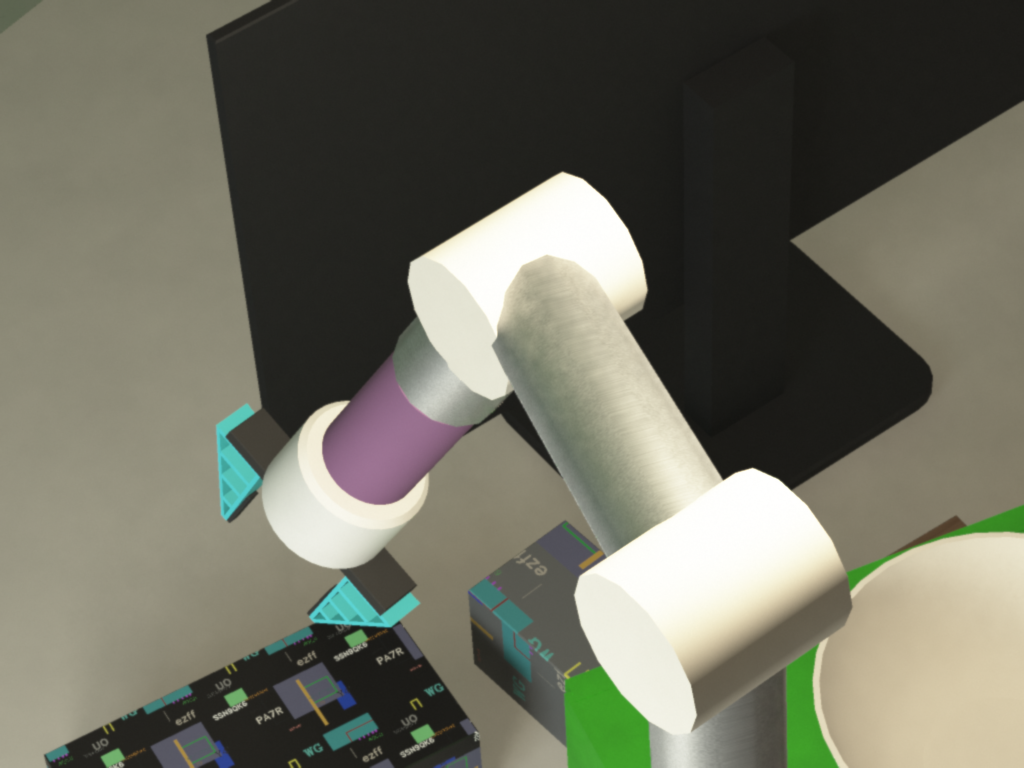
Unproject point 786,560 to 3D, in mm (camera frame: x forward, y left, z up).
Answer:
(1083, -88, -56)

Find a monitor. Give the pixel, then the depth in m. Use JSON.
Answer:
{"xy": [653, 132], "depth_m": 1.800}

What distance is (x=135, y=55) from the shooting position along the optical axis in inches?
87.44

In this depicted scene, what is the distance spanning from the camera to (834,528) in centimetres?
194.3

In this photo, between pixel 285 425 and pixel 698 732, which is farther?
pixel 285 425

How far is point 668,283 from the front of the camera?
1.899 metres

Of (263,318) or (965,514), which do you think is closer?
(263,318)

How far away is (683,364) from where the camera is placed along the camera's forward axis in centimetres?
201.5

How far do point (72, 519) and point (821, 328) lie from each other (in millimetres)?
458

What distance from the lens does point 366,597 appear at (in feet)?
4.644

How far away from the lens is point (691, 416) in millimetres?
1986

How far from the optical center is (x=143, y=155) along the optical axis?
2.161 meters

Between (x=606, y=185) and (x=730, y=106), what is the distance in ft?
0.259

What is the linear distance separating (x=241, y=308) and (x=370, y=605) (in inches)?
26.65

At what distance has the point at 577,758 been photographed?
167.8cm

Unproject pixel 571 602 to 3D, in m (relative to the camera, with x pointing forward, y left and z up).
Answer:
(1.830, -0.032, -0.118)

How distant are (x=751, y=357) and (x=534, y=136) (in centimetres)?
27.2

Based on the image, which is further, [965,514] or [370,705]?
[965,514]
